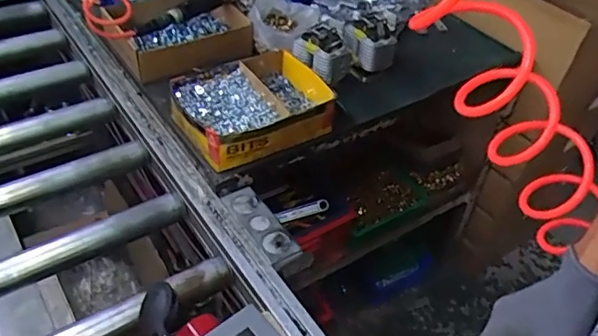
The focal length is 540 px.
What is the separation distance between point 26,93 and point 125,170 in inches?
11.80

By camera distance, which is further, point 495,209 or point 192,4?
point 495,209

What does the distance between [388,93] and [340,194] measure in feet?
1.156

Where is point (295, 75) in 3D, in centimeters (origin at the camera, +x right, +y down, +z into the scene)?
(-0.7, -17.1, 100.4)

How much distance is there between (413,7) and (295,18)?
31.5 cm

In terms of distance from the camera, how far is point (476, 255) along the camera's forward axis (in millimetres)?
1639

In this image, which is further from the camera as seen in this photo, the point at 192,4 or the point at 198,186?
the point at 192,4

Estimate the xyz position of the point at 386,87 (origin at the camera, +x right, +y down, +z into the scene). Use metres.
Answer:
(0.170, -0.156, 1.054)

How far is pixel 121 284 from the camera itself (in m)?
1.253

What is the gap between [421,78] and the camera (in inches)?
43.01

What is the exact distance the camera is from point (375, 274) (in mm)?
1530

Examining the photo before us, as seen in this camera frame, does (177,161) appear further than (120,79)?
No

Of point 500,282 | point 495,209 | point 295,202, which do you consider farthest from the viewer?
point 500,282

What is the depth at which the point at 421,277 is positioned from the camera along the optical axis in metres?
1.599

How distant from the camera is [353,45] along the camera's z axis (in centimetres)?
109.3

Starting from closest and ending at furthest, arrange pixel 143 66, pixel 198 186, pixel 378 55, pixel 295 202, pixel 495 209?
pixel 198 186, pixel 143 66, pixel 378 55, pixel 295 202, pixel 495 209

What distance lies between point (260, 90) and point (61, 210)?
717mm

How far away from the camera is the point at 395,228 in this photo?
1314 millimetres

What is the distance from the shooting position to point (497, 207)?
1.522 m

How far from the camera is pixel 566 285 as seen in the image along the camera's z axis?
1.655 ft

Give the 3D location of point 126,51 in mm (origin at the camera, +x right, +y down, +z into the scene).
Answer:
(-319, -215, 1003)

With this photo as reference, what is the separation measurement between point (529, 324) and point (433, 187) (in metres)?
0.885

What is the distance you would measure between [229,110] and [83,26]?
1.562ft
